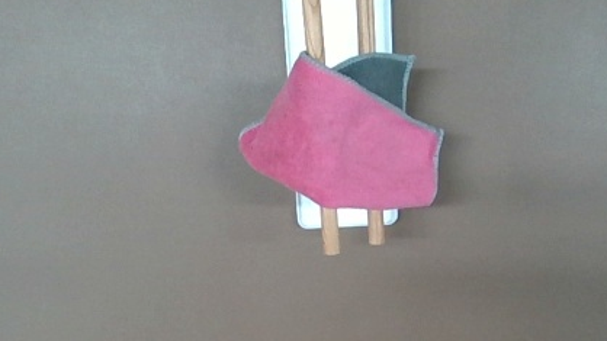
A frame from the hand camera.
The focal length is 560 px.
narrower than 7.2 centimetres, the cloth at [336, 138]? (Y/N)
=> N
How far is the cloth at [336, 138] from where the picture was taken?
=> 45.7 centimetres
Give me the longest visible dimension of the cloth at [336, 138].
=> 18.5 centimetres
